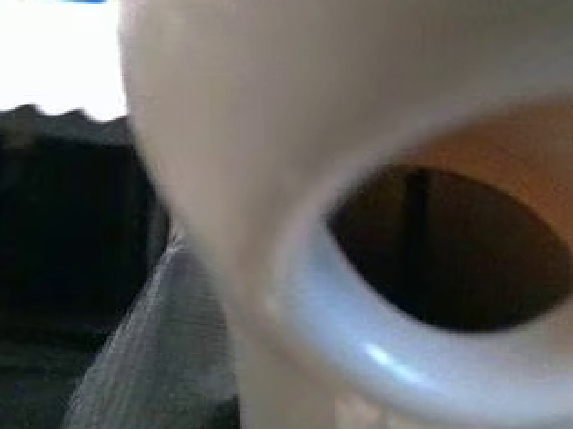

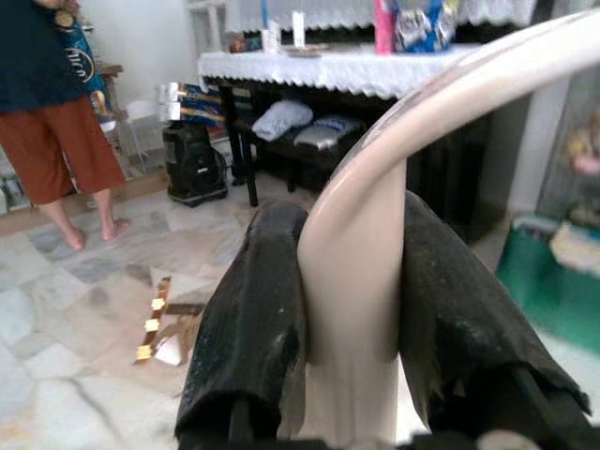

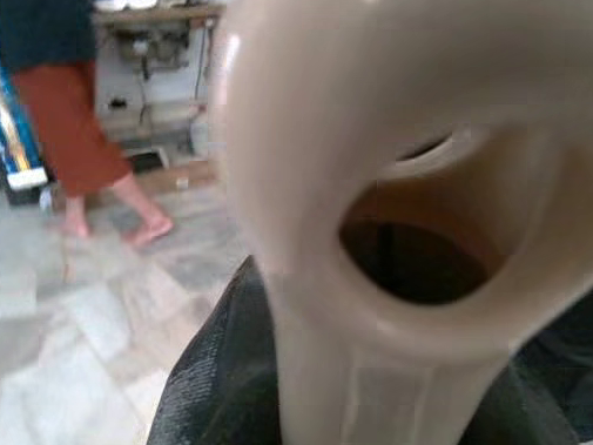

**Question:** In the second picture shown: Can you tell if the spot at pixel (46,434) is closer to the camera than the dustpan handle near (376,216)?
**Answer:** no

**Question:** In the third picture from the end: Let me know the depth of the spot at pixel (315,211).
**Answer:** 63 mm

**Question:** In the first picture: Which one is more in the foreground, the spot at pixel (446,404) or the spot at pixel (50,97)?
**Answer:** the spot at pixel (446,404)

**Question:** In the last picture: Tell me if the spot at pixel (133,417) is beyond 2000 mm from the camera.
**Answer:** no

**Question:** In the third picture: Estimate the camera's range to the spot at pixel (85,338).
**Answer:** 1165 mm

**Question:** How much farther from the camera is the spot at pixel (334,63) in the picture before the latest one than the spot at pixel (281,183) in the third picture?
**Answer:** 1188 mm

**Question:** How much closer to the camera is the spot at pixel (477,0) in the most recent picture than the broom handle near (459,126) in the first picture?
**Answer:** 22 mm

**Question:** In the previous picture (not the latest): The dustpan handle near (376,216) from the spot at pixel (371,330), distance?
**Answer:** 23 mm

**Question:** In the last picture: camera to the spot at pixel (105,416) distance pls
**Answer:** 965 mm

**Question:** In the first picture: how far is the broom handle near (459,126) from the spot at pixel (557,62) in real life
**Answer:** 10 mm

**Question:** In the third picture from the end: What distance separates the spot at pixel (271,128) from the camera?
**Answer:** 71 mm

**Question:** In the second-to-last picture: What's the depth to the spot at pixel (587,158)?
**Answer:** 1070 mm

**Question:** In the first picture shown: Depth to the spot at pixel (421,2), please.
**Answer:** 66 mm

